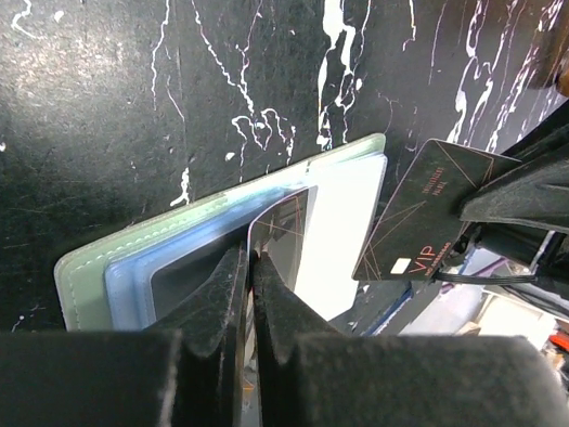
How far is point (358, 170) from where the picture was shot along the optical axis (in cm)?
19.5

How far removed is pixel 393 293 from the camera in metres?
0.356

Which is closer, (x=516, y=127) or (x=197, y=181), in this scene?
(x=197, y=181)

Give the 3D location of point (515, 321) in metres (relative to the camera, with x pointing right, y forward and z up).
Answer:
(0.410, 0.785, -0.192)

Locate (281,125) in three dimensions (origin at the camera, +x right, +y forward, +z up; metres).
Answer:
(-0.001, 0.150, 0.031)

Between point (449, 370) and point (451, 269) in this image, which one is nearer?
point (449, 370)

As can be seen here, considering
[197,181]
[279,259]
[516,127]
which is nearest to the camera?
[197,181]

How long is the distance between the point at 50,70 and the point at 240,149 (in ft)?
0.214

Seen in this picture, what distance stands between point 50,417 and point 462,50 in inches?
10.49

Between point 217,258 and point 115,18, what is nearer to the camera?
point 115,18

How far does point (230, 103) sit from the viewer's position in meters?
0.128

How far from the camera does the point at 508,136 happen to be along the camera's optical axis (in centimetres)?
41.8

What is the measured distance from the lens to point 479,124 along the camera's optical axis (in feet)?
1.074

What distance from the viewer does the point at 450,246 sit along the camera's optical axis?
0.239 metres

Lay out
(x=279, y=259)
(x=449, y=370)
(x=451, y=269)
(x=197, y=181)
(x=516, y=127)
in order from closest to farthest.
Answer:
(x=449, y=370) < (x=197, y=181) < (x=279, y=259) < (x=516, y=127) < (x=451, y=269)

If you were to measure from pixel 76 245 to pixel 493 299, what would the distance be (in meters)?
0.843

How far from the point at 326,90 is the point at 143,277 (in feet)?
0.315

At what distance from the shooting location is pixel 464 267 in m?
0.518

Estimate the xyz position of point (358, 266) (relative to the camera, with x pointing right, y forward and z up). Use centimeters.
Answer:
(3.9, 22.9, -2.8)

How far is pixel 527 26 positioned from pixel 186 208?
12.05 inches

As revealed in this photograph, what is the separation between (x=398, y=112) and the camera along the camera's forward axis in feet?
0.708

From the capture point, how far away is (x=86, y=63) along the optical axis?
3.54 inches
